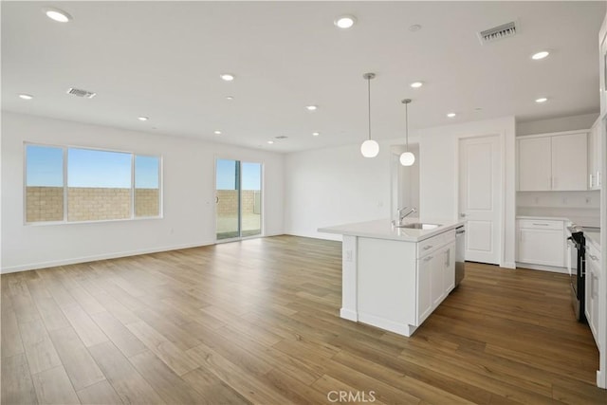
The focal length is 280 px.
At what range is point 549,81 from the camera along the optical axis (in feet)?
11.0

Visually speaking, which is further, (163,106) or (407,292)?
(163,106)

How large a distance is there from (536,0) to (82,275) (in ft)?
21.0

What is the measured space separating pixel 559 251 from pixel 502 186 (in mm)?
1353

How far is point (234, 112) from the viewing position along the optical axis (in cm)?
469

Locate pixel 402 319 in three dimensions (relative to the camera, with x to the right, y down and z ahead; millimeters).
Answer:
(941, 1108, 2631)

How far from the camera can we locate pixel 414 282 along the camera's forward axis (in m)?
2.55

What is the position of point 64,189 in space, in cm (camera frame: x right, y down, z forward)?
(-454, -25, 526)

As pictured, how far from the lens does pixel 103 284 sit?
4.10 meters

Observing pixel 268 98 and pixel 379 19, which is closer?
pixel 379 19

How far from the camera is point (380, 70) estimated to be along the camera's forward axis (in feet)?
10.1

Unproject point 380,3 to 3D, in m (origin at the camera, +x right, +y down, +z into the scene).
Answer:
(0.55, -1.42, 1.98)

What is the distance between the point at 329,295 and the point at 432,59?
2.96 metres

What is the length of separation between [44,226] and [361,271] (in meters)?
5.68

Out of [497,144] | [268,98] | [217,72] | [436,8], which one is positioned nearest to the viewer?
[436,8]

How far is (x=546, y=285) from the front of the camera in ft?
13.1

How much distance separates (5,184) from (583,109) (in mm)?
9606

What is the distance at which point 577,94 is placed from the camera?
150 inches

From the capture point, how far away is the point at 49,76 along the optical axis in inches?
127

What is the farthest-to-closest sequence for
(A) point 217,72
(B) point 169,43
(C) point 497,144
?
(C) point 497,144 → (A) point 217,72 → (B) point 169,43

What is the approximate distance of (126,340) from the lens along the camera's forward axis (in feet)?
8.24

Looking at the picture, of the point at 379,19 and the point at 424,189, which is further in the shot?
the point at 424,189

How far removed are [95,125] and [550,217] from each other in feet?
28.3
